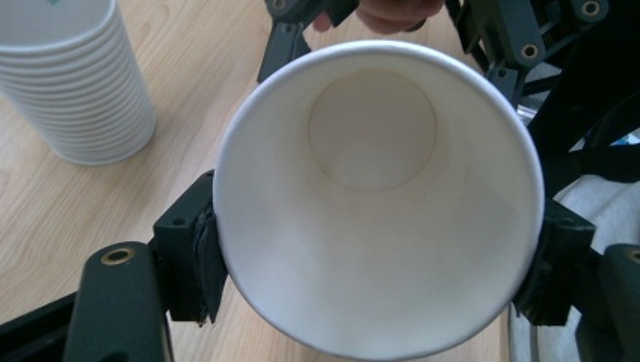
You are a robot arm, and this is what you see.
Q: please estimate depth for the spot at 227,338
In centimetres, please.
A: I'd estimate 18.8 cm.
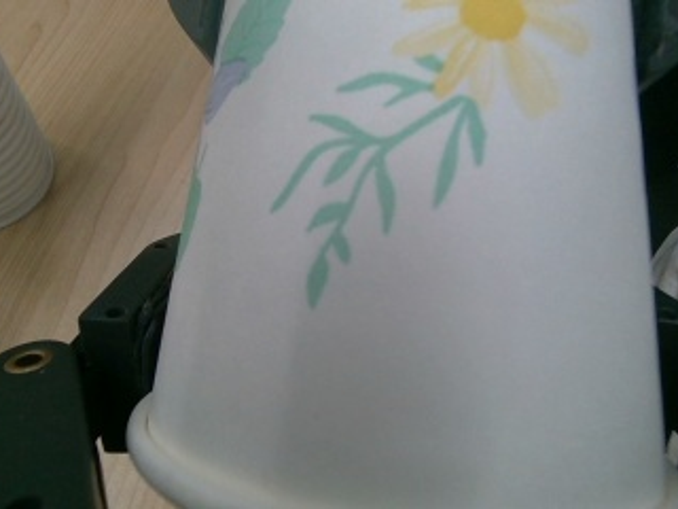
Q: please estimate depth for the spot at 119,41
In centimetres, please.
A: I'd estimate 28.5 cm.
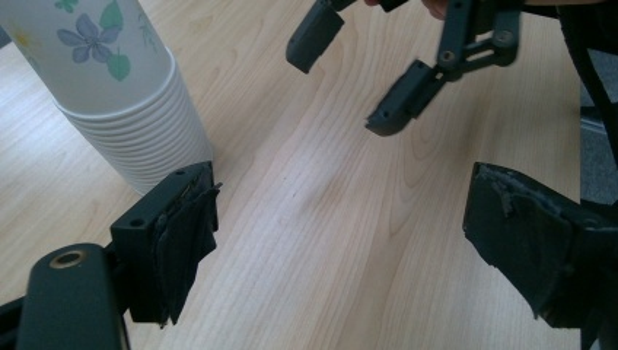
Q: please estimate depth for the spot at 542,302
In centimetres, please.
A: I'd estimate 7.0 cm.
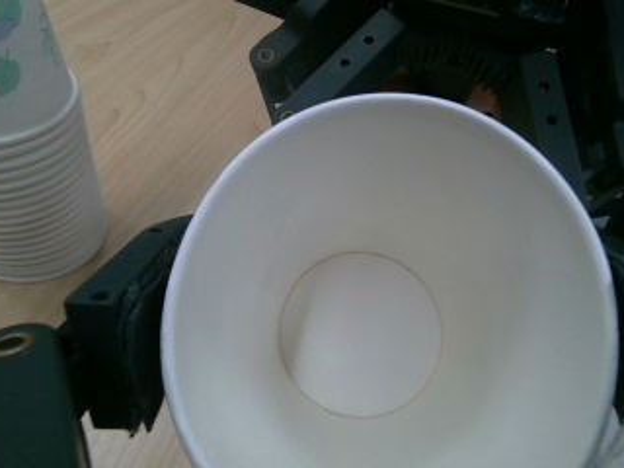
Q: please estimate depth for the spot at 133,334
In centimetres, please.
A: I'd estimate 6.5 cm.
